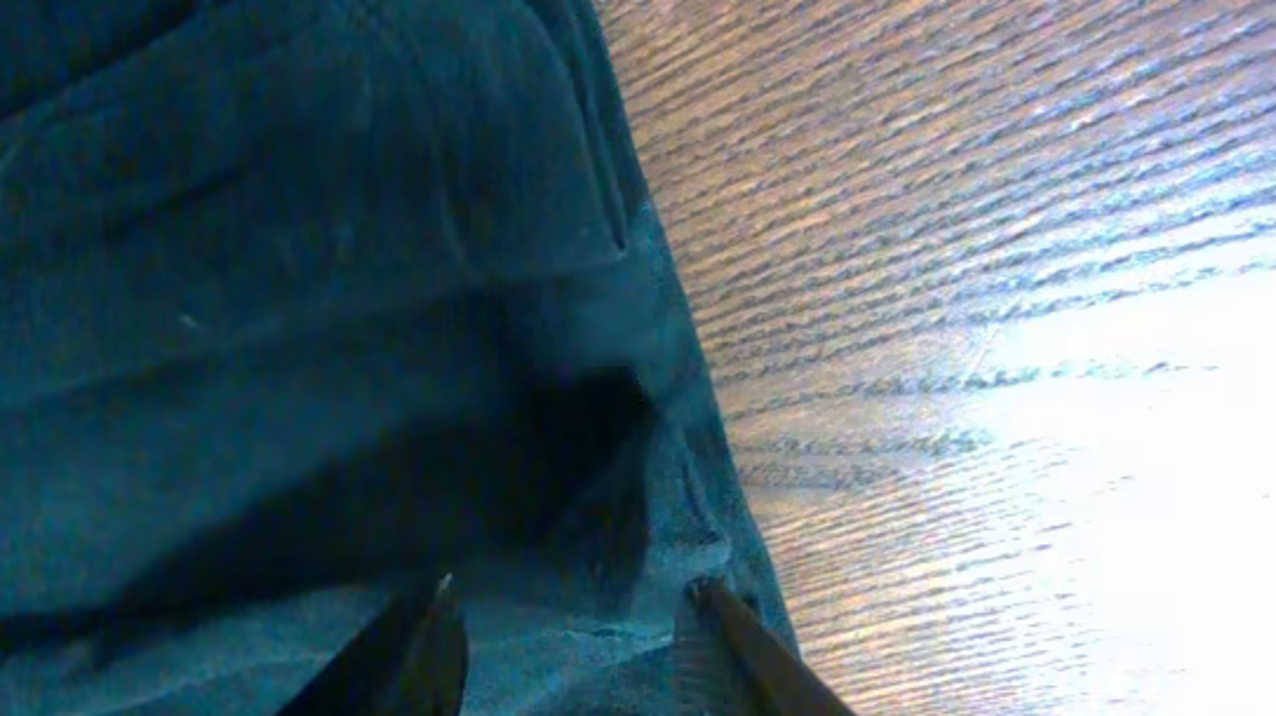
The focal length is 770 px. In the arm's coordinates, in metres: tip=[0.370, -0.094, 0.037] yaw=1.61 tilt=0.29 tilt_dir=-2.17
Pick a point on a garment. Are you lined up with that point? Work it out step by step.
Garment: pixel (262, 362)
Going straight down, the gripper lands at: (620, 482)
Gap right in the image ≈ -0.070 m
Gap up in the image ≈ 0.015 m
Image right, in the arm's axes = (cos(yaw), sin(yaw)) = (cos(1.61), sin(1.61)) = (-0.039, 0.999)
Image up, in the arm's axes = (-sin(yaw), cos(yaw)) = (-0.999, -0.039)
Move = gap right × image right + gap up × image up = -0.070 × (-0.039, 0.999) + 0.015 × (-0.999, -0.039) = (-0.012, -0.071) m
Goal = tip + move = (0.370, -0.094) + (-0.012, -0.071) = (0.358, -0.165) m
Length of the move = √((-0.012)² + (-0.071)²) = 0.072 m
Lined up (within 0.02 m)? 0.072 ≥ 0.02, so no
